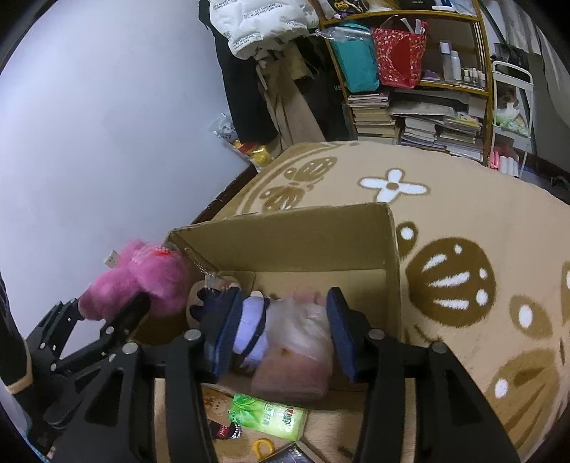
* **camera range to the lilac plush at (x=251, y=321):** 192 millimeters
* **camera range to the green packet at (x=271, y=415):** 154 millimeters
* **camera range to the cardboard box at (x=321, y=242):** 209 millimeters
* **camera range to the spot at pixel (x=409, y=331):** 182 millimeters
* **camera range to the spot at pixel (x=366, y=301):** 217 millimeters
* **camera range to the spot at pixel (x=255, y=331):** 186 millimeters
